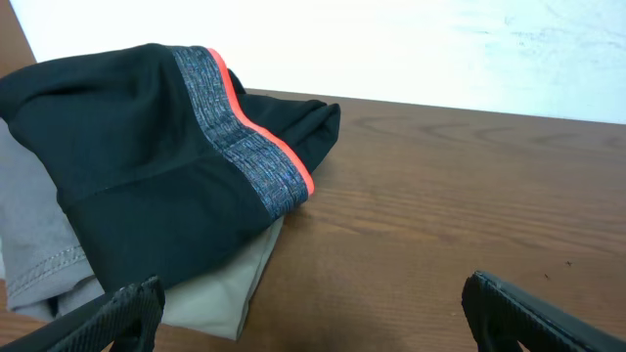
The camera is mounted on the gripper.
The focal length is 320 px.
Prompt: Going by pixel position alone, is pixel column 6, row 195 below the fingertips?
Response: No

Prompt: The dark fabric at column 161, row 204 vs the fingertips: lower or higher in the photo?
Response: Higher

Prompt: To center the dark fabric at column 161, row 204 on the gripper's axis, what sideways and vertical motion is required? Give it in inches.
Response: 3.6 inches left, then 1.1 inches down

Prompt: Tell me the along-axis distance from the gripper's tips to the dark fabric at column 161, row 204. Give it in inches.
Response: Approx. 3.7 inches

